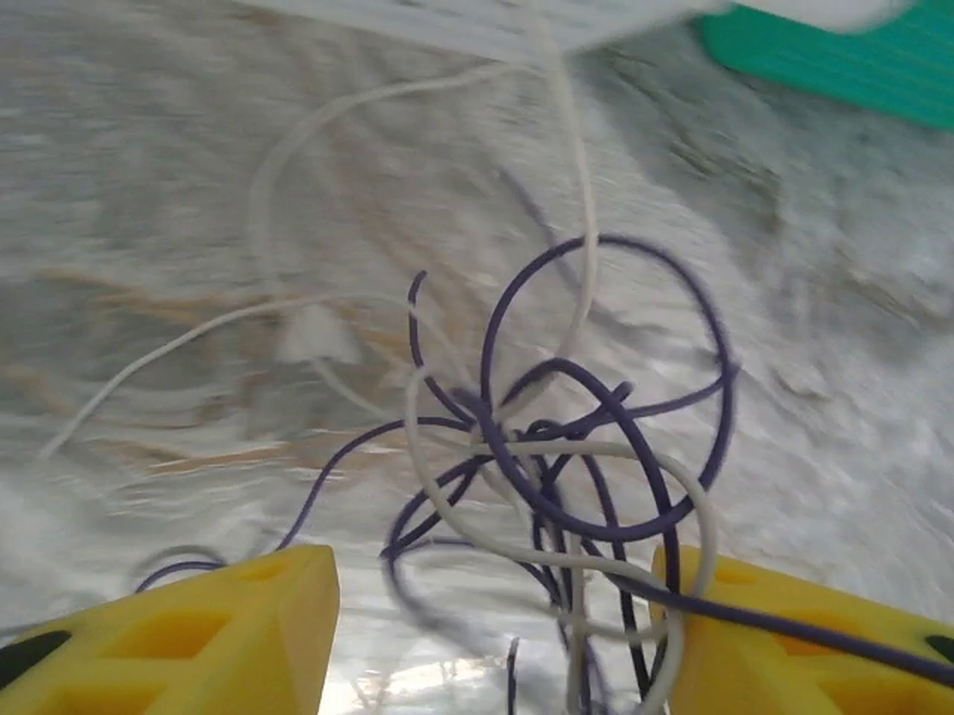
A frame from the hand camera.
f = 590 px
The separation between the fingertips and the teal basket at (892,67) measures twenty-four centimetres.
